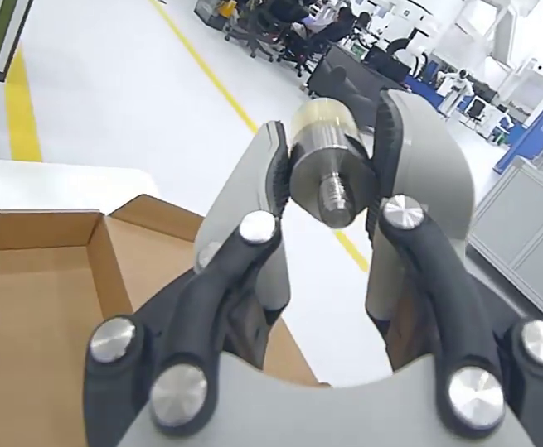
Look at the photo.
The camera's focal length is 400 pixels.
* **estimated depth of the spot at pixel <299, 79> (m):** 3.9
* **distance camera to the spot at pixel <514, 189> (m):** 2.2
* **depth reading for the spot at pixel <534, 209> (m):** 2.2
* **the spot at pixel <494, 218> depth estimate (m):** 2.3
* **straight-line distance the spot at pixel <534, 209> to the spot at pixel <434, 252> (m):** 2.6
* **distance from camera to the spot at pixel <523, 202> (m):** 2.2
